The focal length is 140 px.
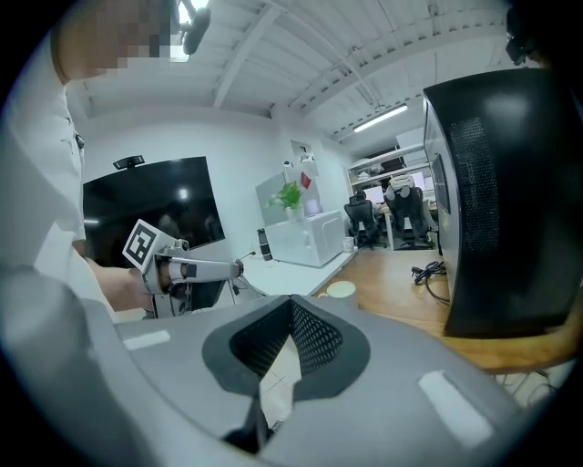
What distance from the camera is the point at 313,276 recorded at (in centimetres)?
62.3

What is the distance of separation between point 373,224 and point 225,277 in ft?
8.601

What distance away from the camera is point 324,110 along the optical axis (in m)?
2.255

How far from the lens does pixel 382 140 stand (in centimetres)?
313.6

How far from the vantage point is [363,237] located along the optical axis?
2.510 meters

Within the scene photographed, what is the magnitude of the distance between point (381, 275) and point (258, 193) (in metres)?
1.525

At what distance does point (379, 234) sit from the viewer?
2473mm

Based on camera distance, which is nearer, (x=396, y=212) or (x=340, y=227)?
(x=340, y=227)

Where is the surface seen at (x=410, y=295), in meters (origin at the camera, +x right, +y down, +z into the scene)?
(0.381, 0.207, 0.339)

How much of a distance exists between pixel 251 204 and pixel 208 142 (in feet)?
3.028

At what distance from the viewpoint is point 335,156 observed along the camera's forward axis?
2980 millimetres

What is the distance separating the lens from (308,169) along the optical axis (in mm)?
2088

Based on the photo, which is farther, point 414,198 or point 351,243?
point 414,198

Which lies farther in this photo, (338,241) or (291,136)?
(291,136)

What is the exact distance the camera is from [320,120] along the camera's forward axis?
256.5cm

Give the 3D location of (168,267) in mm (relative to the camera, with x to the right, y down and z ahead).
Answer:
(-185, 55, 162)

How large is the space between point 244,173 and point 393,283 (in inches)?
68.83

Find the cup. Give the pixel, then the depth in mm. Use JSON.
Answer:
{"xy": [342, 291], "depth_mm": 357}
